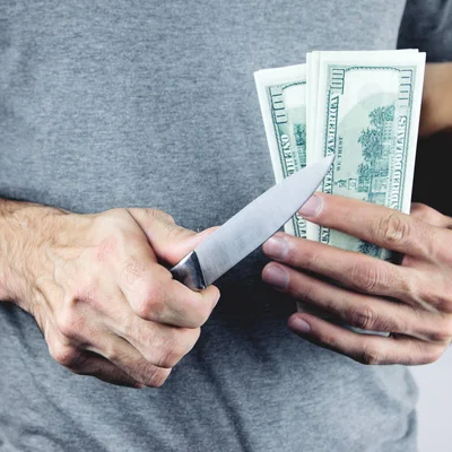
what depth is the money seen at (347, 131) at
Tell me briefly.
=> About 16.6 inches.
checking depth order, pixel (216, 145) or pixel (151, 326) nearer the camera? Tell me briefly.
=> I'd say pixel (151, 326).
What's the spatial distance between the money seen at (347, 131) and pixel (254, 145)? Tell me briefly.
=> approx 2.1 inches
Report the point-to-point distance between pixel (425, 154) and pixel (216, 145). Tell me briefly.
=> Straight line: 8.9 inches.
